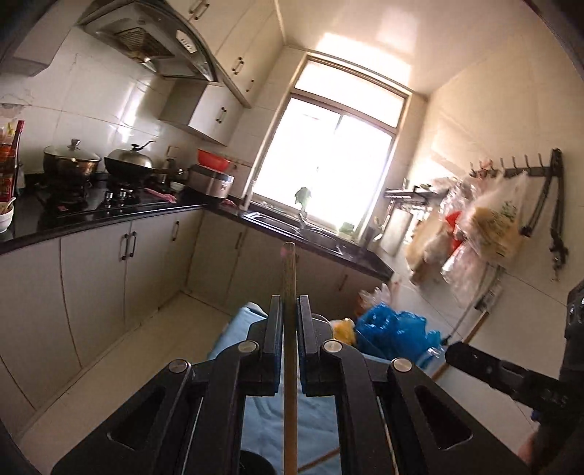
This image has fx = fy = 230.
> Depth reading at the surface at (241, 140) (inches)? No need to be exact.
approx. 76 inches
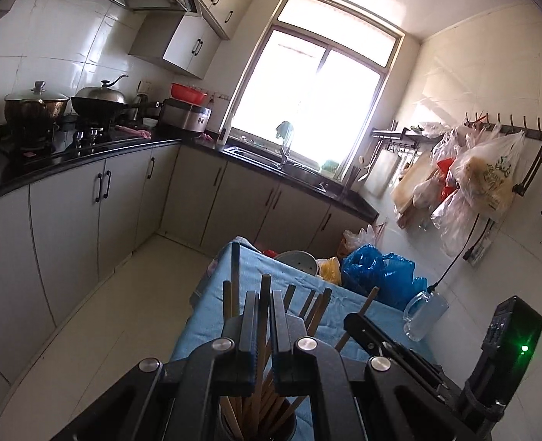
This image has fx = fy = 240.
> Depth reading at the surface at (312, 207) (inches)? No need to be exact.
approx. 61 inches
